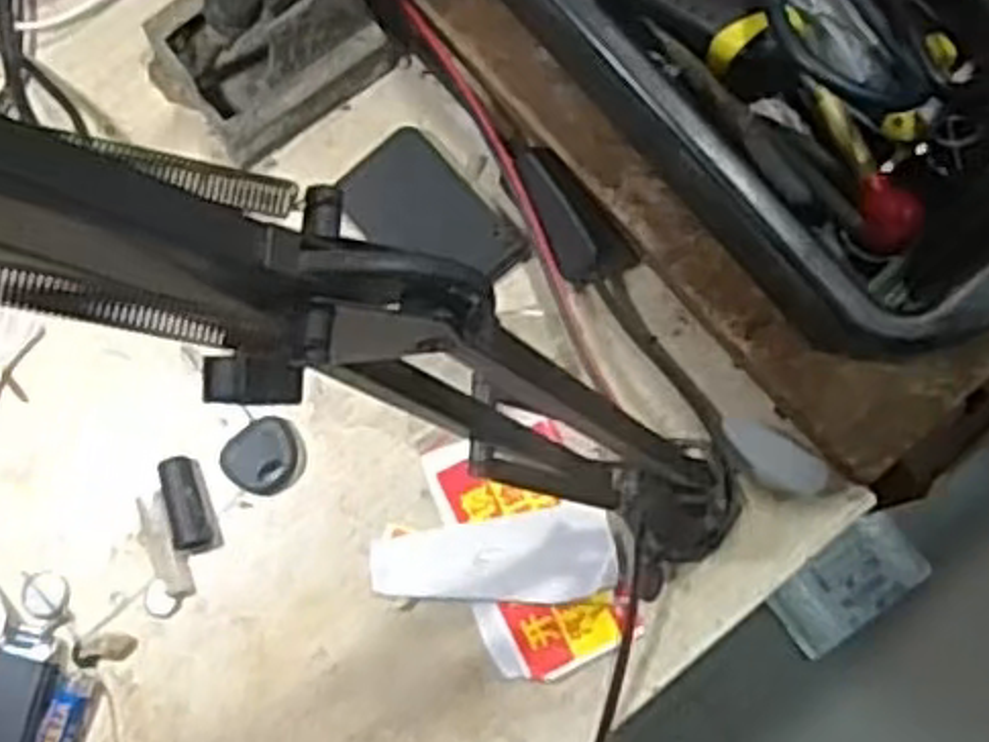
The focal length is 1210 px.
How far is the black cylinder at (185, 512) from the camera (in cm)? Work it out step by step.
Edges: (173, 455), (202, 554)
Actual span ~ 4.3 cm
Span in the image = sqrt((202 - 173)**2 + (554 - 455)**2) = 103 px
Depth = focal length * actual span / span in the image = 1210 * 4.3 / 103 = 50.5 cm
